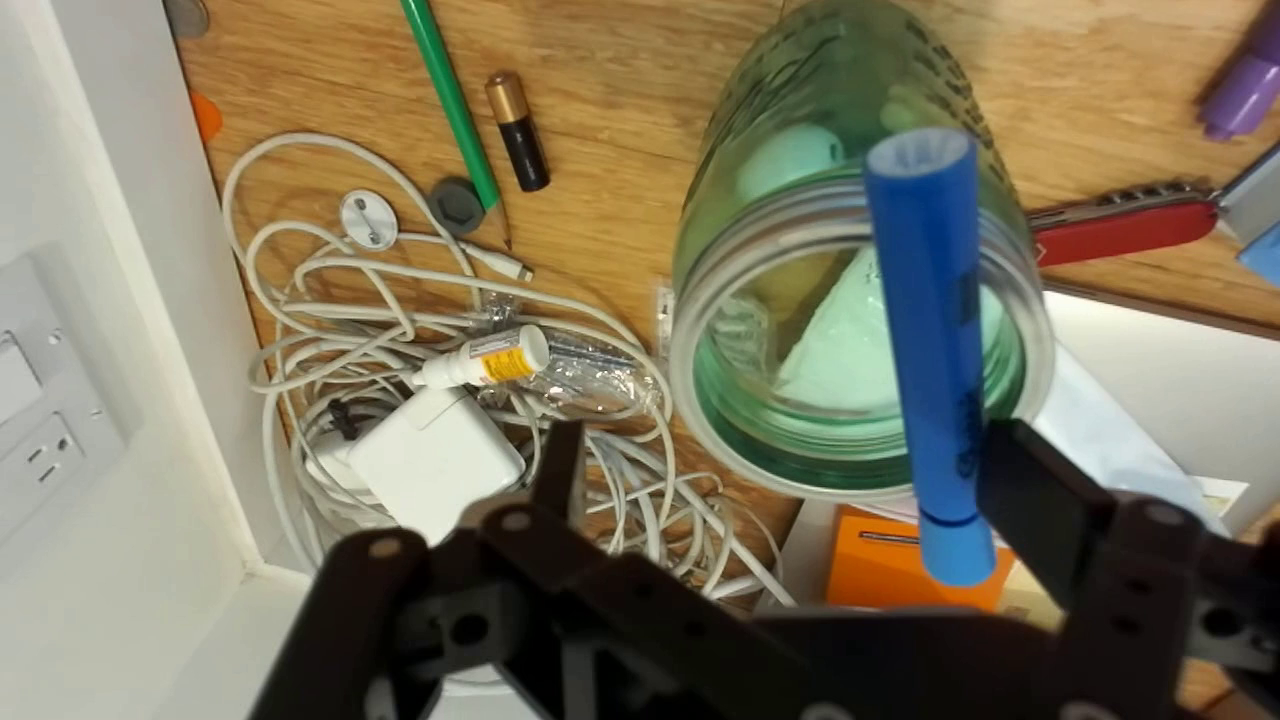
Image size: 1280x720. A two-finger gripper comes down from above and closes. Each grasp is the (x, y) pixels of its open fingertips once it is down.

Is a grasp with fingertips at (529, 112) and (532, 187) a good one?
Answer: No

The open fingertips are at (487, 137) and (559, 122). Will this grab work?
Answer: Yes

